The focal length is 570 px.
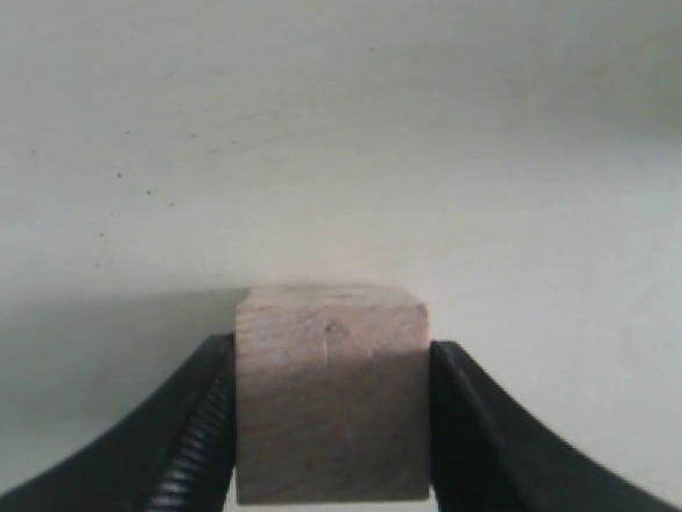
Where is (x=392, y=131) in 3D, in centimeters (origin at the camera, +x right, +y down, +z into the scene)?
(1.3, -3.3, 14.9)

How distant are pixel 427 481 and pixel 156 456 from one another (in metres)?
0.034

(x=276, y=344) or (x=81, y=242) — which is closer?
(x=276, y=344)

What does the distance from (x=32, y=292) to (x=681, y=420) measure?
0.606 ft

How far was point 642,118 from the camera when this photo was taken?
0.159 m

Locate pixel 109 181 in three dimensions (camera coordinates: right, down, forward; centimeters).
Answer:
(-5.7, -1.9, 14.1)

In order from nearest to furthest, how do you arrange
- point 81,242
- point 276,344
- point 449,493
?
point 449,493, point 276,344, point 81,242

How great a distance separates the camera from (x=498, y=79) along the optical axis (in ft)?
0.496

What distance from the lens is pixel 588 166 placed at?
15.9 centimetres

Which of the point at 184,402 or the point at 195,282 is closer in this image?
the point at 184,402

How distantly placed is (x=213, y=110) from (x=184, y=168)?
0.054 feet

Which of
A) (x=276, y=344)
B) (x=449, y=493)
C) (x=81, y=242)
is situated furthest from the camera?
(x=81, y=242)

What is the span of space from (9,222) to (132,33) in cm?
5.5

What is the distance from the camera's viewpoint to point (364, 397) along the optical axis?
0.302 feet

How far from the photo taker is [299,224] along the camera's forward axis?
0.491 feet

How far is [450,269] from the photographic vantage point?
0.518ft

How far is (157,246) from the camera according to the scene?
0.146m

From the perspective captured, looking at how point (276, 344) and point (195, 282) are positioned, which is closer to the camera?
point (276, 344)

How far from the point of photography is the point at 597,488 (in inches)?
2.75

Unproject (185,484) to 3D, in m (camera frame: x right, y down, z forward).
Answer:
(-0.021, 0.031, 0.080)

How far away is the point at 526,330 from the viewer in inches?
6.45

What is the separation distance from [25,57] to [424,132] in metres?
0.099

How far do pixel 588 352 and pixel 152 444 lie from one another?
132 millimetres
